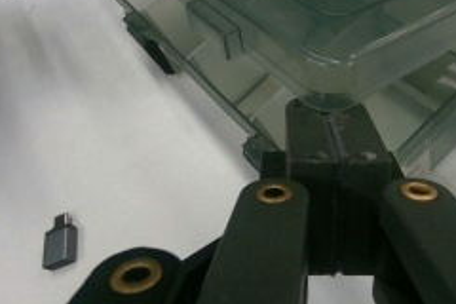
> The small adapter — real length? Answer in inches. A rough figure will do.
1 inch
